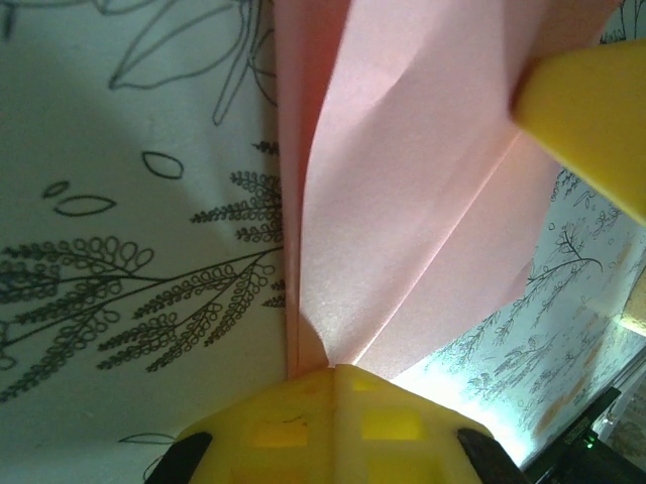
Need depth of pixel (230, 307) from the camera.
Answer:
Roughly 6.7 cm from the viewpoint.
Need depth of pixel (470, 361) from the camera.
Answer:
Roughly 14.3 cm from the viewpoint.
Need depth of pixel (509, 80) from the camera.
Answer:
Roughly 8.3 cm from the viewpoint.
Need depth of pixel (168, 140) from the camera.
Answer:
Roughly 4.9 cm from the viewpoint.
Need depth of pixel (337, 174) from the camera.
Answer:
Roughly 6.6 cm from the viewpoint.
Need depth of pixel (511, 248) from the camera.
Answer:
Roughly 12.2 cm from the viewpoint.
